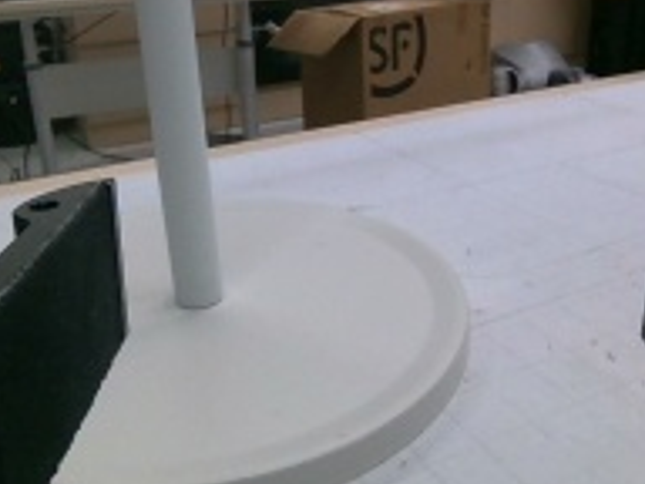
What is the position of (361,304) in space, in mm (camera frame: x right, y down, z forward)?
(15, 24, 286)

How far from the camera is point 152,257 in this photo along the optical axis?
0.33m

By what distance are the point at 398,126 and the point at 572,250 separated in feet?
0.73

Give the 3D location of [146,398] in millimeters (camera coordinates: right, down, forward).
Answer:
(-57, 50, 237)

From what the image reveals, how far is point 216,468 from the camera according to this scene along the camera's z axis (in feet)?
0.68

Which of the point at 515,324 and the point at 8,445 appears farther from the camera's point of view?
the point at 515,324

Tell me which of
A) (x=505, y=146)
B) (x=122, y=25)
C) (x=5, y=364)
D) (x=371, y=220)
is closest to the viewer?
(x=5, y=364)

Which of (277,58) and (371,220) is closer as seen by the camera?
(371,220)

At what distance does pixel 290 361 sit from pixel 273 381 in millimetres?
12

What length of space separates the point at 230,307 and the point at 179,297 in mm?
20

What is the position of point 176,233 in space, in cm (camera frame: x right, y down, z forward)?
(-5.5, -0.3, 27.4)

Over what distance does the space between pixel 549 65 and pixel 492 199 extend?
236.3 cm

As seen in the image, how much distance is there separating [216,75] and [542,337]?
1.93 m

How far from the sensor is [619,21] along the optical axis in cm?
303.9

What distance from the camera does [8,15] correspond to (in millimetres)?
1460

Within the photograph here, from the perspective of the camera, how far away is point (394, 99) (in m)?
1.99

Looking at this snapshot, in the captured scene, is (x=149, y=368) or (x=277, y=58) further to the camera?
(x=277, y=58)

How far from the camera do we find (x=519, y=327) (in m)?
0.29

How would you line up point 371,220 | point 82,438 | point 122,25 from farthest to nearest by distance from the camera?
point 122,25 → point 371,220 → point 82,438

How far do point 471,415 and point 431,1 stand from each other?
6.321ft

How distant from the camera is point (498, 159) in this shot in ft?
1.53

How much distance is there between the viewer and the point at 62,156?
260.2 centimetres

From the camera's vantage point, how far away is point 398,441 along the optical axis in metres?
0.23
